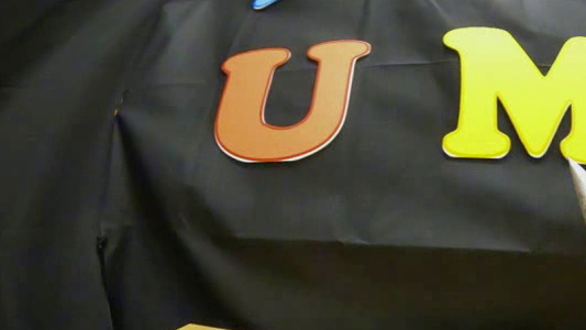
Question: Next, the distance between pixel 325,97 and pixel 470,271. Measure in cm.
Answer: Approximately 41 cm

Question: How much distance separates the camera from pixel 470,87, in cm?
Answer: Approximately 52 cm

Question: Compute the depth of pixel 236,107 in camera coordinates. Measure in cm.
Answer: Approximately 68 cm

